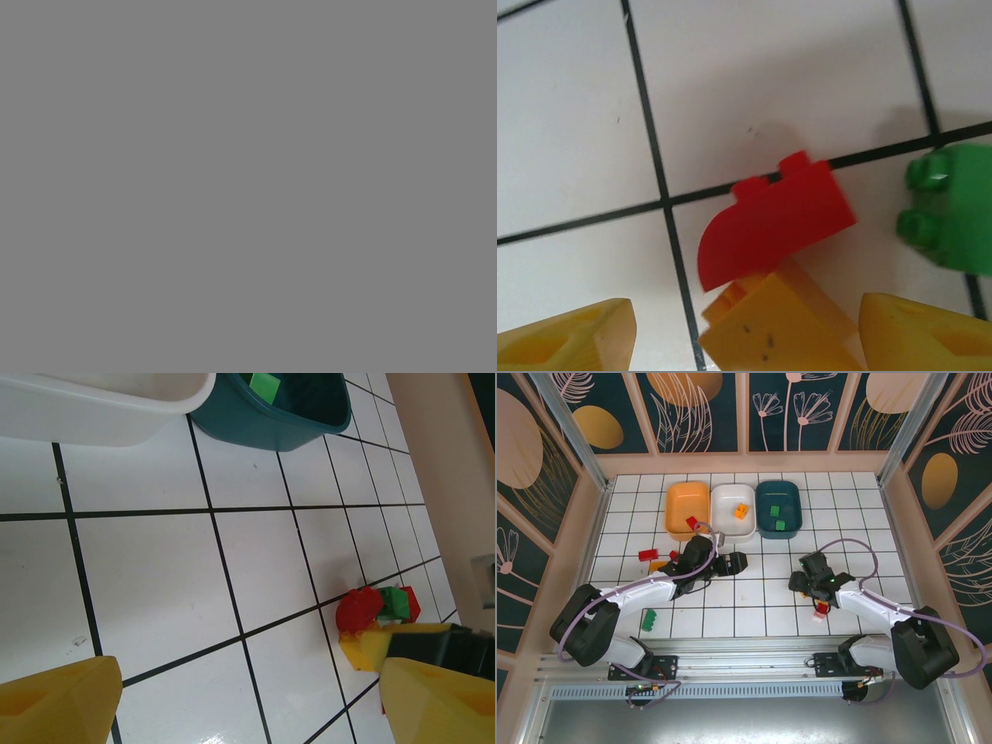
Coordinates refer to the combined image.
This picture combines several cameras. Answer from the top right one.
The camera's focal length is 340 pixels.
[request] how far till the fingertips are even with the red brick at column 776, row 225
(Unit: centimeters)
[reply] 1.1 cm
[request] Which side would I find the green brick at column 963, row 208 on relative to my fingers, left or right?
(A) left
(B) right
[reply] (B) right
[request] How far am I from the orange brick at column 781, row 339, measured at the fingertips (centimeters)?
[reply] 1.2 cm
